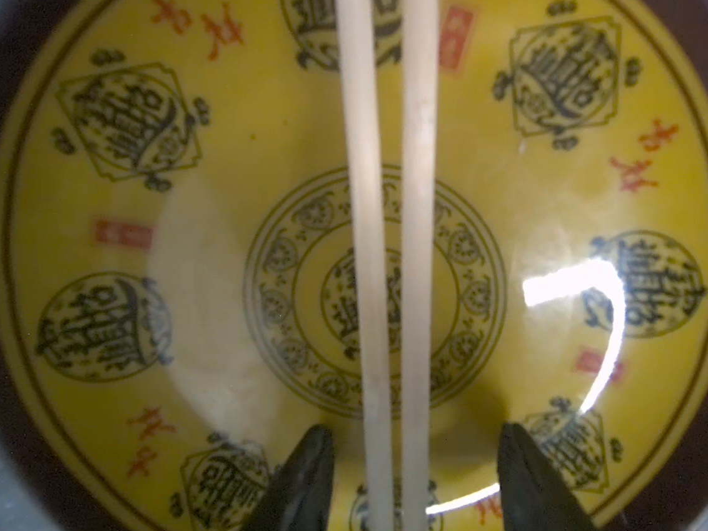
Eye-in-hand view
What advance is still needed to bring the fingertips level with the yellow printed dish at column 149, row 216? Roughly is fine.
9mm.

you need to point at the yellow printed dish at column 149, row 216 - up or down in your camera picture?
Up.

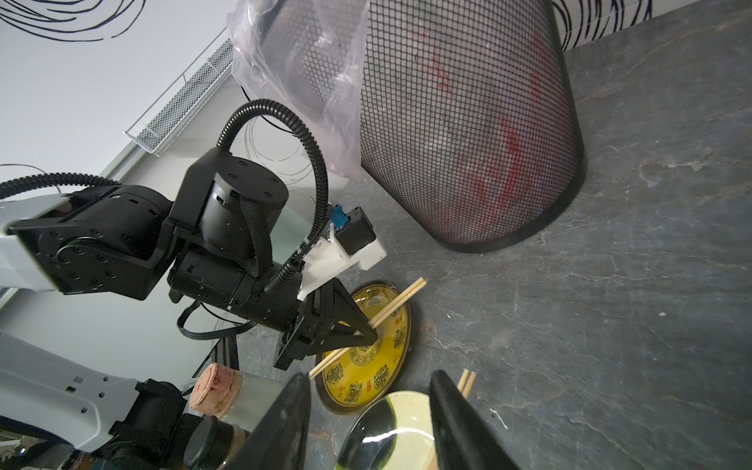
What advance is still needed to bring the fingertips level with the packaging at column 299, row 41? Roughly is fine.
123mm.

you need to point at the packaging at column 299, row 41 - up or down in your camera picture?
Up.

